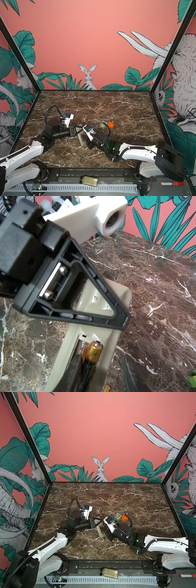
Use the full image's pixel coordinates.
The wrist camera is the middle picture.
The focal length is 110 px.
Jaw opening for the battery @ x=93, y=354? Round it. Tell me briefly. A gripper closing on the battery @ x=93, y=354 needs an opening of about 0.01 metres.
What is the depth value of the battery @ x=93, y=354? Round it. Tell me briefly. The distance between the lens and the battery @ x=93, y=354 is 0.09 metres.
